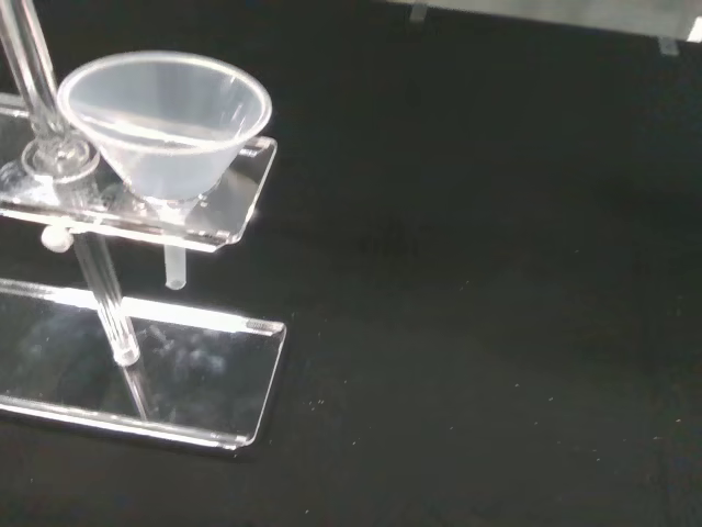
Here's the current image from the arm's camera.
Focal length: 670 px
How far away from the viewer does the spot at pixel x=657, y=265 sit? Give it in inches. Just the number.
21.7
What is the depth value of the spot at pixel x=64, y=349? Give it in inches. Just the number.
18.0
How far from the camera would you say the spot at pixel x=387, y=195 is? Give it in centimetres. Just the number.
59.0
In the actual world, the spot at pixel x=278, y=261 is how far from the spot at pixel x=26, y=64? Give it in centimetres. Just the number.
26.6
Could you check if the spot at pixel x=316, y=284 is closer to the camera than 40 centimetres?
No.
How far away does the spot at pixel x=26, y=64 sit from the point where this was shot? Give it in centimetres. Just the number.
28.7
